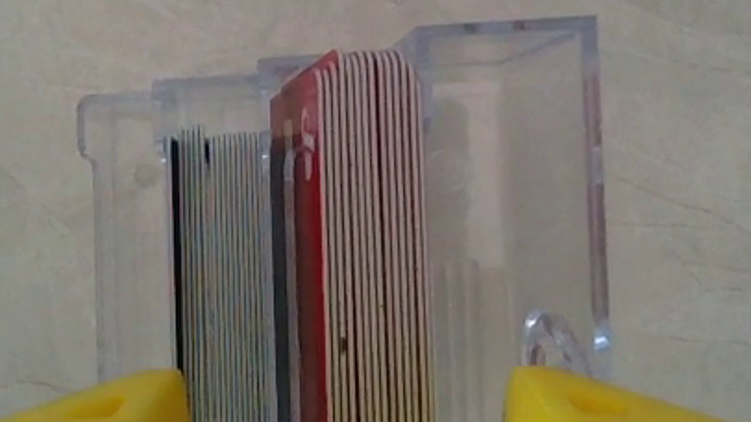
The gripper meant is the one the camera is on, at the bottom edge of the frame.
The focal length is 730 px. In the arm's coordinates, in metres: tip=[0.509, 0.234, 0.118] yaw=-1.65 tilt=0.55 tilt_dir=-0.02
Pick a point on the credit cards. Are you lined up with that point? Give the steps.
Credit cards: pixel (352, 278)
Where the gripper would land: (343, 402)
Gap right in the picture ≈ 0.002 m
Gap up in the picture ≈ 0.016 m
Picture right, in the arm's axes = (cos(yaw), sin(yaw)) = (cos(-1.65), sin(-1.65)) = (-0.079, -0.997)
Picture up, in the arm's axes = (-sin(yaw), cos(yaw)) = (0.997, -0.079)
Move = gap right * picture right + gap up * picture up = 0.002 * (-0.079, -0.997) + 0.016 * (0.997, -0.079) = (0.016, -0.003) m
Goal = tip + move = (0.509, 0.234) + (0.016, -0.003) = (0.525, 0.231) m
Length of the move = sqrt(0.016^2 + (-0.003)^2) = 0.016 m
Lined up (within 0.02 m)? 0.016 < 0.02, so yes
